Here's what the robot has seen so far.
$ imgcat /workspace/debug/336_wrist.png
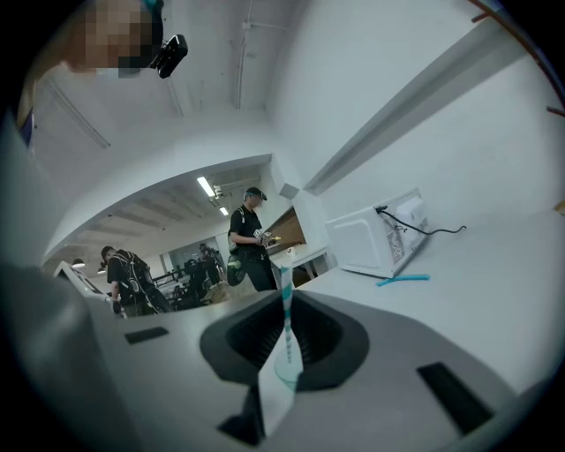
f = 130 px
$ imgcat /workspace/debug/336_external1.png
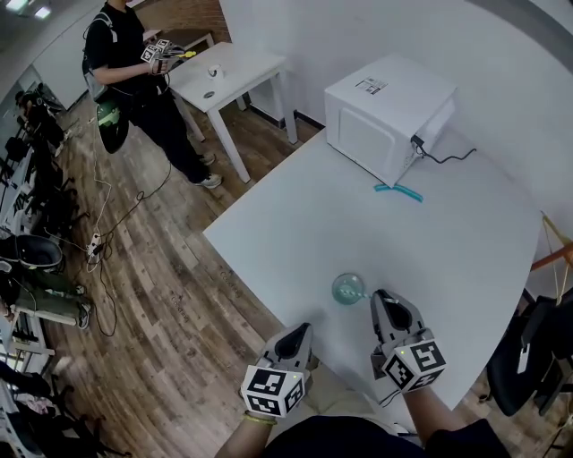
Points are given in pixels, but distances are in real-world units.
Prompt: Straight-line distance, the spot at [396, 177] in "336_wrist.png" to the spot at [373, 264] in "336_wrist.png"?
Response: about 687mm

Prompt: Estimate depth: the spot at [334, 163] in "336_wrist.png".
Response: about 1149mm

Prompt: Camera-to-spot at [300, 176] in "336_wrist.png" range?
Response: about 1585mm

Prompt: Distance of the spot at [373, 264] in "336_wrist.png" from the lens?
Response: about 408mm

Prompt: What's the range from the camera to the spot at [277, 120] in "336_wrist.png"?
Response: about 1600mm

